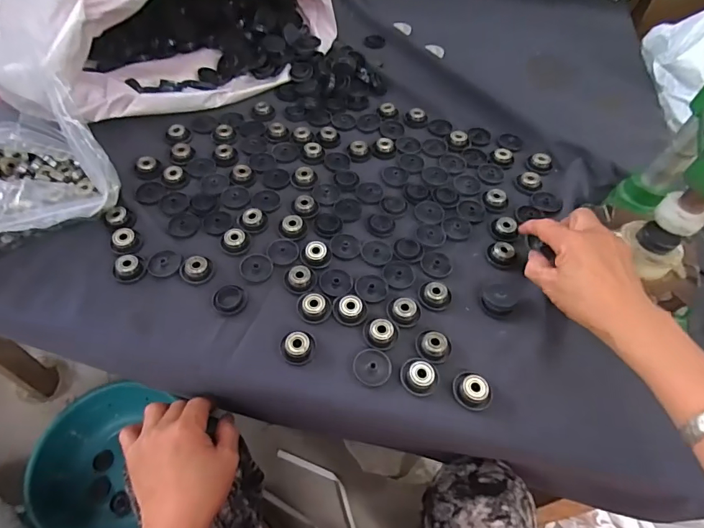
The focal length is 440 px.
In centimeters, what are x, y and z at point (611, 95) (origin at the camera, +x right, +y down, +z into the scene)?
(37.9, -24.7, 67.0)

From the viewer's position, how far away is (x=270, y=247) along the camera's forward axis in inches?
18.42

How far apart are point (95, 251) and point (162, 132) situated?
20.1 centimetres

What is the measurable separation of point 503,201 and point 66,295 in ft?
1.594

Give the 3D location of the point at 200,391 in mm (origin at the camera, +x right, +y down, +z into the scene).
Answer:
(-150, 126, 427)

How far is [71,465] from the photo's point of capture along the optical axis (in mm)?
728

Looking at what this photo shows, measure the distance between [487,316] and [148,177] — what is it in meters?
0.419

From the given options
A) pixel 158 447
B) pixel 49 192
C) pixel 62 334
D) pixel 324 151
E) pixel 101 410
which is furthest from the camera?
pixel 101 410

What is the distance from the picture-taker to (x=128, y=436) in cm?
39.2

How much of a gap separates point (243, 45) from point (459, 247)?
1.497 ft

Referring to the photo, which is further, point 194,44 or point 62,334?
point 194,44

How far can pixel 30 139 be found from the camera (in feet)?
1.600

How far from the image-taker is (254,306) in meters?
0.427

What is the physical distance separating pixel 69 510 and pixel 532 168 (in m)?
0.877

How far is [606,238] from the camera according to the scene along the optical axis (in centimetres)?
39.1

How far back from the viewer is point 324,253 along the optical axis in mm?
464

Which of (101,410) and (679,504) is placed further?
(101,410)

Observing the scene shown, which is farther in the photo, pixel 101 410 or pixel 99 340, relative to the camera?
pixel 101 410

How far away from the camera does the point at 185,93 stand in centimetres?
57.0

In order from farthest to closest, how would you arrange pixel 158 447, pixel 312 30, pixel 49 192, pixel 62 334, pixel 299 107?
pixel 312 30
pixel 299 107
pixel 49 192
pixel 62 334
pixel 158 447

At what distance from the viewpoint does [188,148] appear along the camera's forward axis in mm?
545

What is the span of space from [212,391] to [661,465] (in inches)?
15.84

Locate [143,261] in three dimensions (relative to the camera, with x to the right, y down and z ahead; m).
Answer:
(-0.216, -0.003, 0.443)
